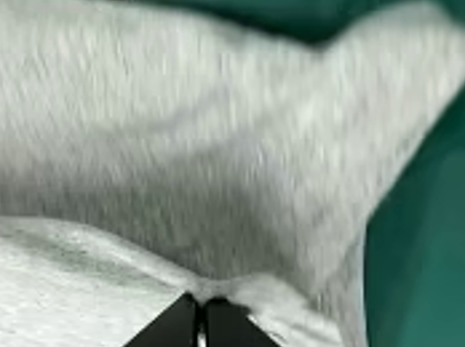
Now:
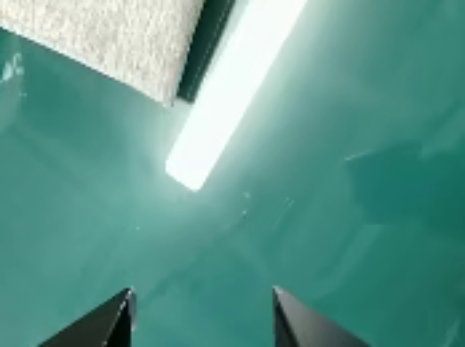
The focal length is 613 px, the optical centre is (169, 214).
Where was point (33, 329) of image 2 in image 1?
out of view
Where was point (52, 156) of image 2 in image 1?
out of view
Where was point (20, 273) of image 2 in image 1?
out of view
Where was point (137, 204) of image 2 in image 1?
out of view
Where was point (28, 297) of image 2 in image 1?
out of view
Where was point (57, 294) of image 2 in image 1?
out of view
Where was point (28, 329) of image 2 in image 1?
out of view
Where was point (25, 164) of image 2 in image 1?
out of view
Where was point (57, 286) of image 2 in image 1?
out of view
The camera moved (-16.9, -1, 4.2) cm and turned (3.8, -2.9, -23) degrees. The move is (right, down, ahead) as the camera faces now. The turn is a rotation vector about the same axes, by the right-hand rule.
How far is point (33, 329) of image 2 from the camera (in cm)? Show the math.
Same point in image 1: out of view, so can't triangulate
Depth by eye ~ 33.2 cm
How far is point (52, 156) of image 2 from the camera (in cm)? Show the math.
Same point in image 1: out of view, so can't triangulate
Depth by eye ~ 29.7 cm
